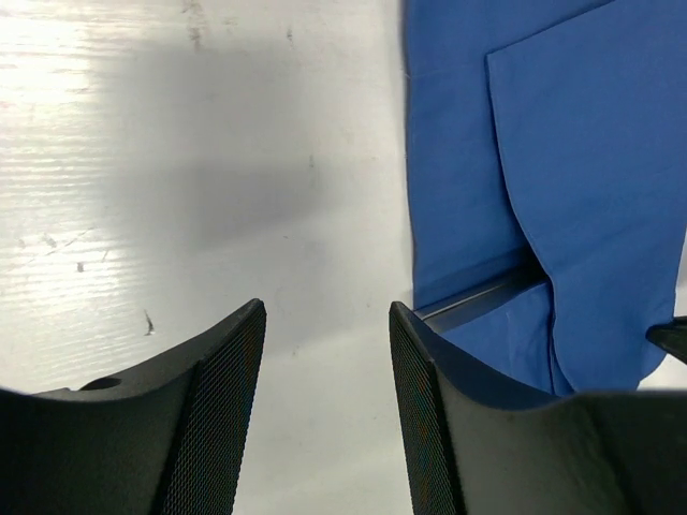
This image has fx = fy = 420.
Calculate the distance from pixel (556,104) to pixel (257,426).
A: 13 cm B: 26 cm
B: 26 cm
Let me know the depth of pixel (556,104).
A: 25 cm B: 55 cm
A: 25 cm
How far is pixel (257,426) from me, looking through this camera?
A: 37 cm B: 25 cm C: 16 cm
B: 25 cm
